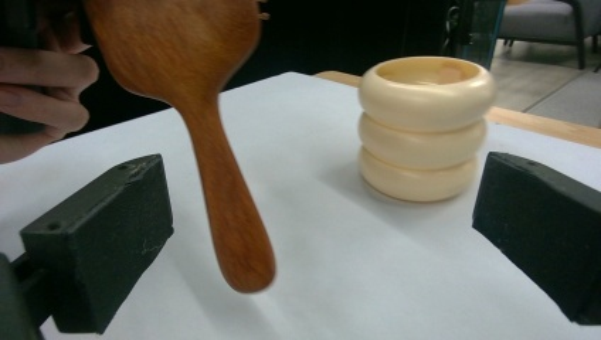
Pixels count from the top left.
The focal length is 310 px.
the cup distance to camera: 22.0 centimeters
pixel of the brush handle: column 230, row 206
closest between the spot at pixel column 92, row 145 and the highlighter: no highlighter visible
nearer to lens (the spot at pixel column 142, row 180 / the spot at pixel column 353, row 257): the spot at pixel column 142, row 180
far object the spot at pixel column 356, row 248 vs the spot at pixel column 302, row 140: the spot at pixel column 302, row 140
